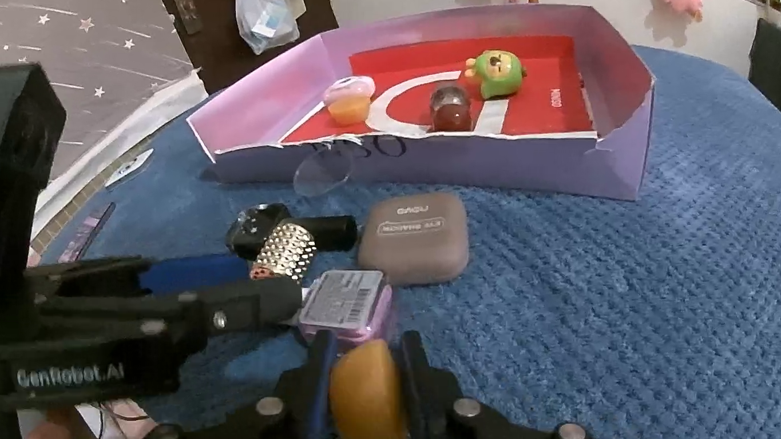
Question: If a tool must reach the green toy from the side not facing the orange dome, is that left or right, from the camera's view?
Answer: right

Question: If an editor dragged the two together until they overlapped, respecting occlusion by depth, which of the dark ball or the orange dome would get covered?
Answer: the dark ball

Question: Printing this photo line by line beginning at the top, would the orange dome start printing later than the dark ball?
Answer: yes

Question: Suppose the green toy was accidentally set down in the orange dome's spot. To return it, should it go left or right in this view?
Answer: right

